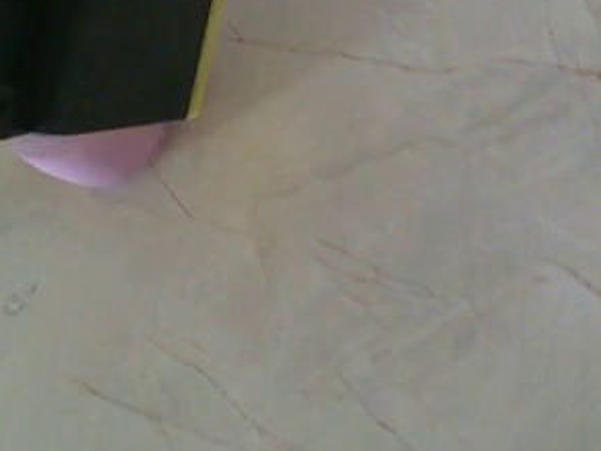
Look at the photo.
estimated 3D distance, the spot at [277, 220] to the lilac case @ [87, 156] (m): 0.05
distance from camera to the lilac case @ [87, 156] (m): 0.20
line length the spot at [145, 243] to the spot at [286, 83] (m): 0.05
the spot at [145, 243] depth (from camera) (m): 0.21
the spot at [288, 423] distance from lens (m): 0.18
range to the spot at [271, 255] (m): 0.20
